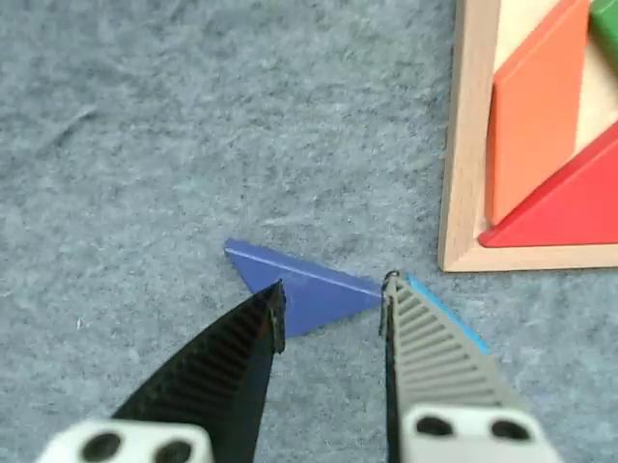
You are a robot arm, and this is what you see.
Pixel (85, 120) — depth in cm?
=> Approx. 14.8 cm.
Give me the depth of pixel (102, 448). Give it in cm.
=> Approx. 7.2 cm.
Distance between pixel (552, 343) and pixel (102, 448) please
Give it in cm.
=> Approx. 17.7 cm.
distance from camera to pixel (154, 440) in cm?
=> Approx. 7.1 cm.
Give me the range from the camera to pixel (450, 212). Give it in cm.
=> Approx. 15.1 cm.
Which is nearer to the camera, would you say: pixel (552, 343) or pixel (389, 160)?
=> Pixel (389, 160).
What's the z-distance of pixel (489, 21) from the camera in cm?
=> Approx. 12.8 cm.
